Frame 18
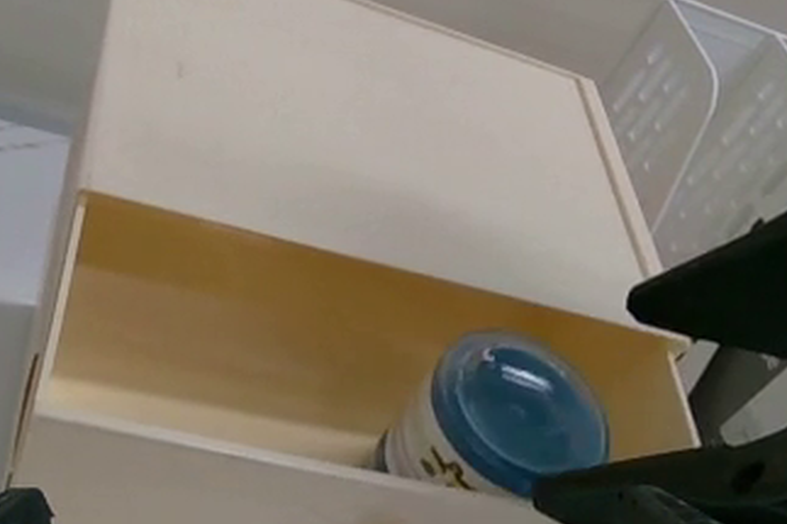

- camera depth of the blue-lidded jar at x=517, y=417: 29.8 cm
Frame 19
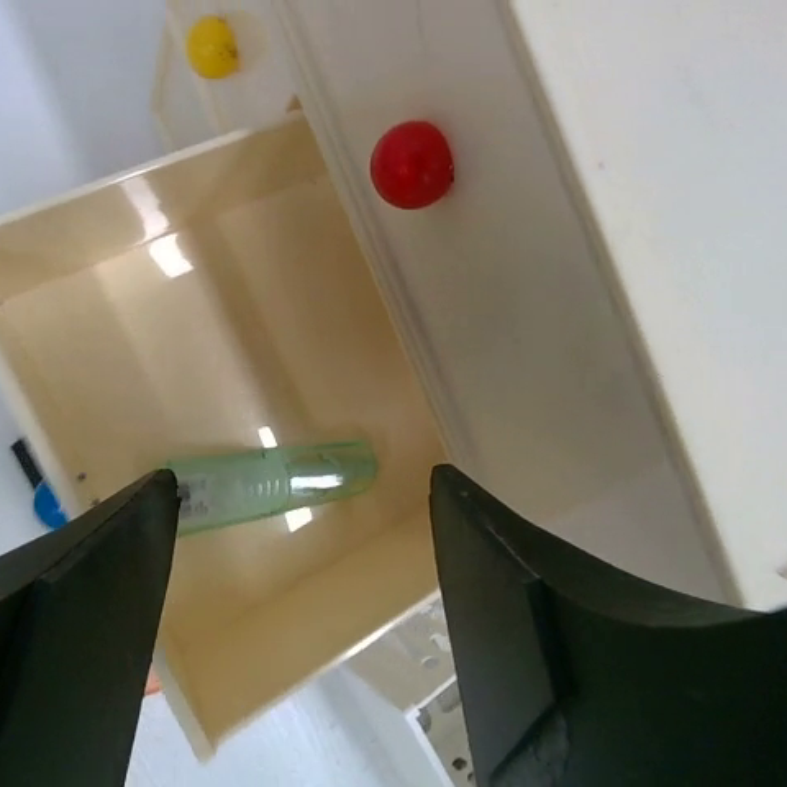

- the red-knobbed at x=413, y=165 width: 1.9 cm
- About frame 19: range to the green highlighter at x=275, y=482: 23.8 cm
